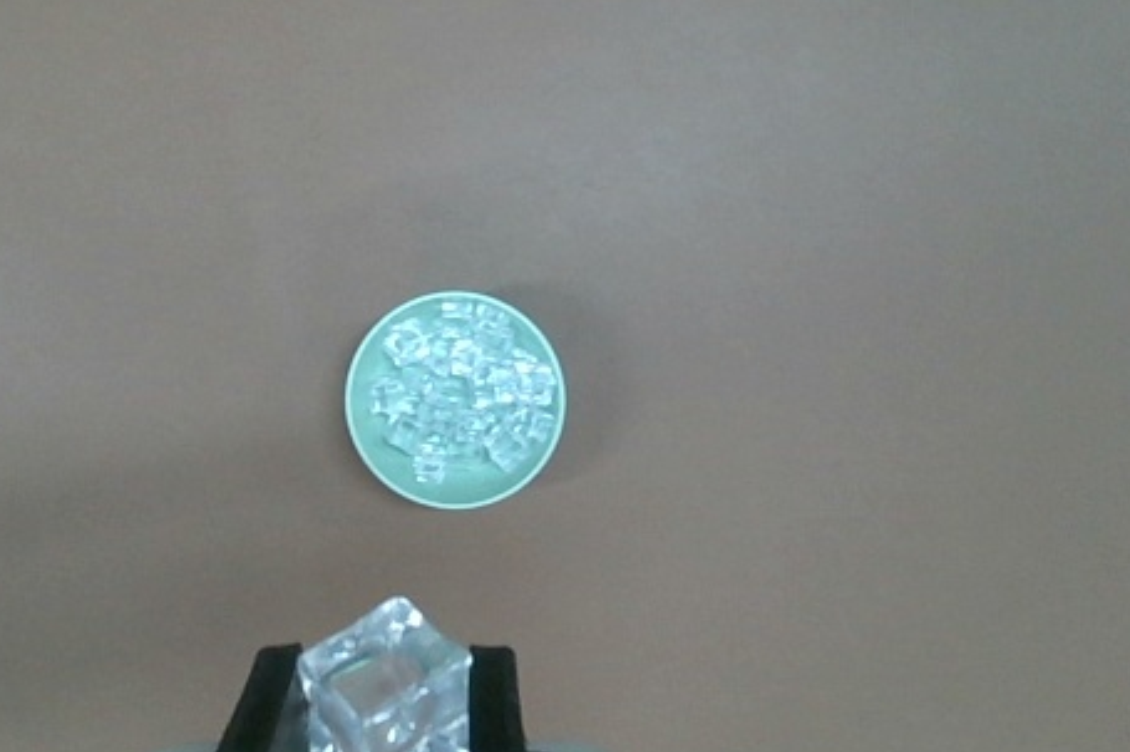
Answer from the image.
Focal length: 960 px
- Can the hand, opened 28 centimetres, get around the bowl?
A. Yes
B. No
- A
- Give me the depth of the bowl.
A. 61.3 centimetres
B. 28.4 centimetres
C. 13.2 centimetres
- A
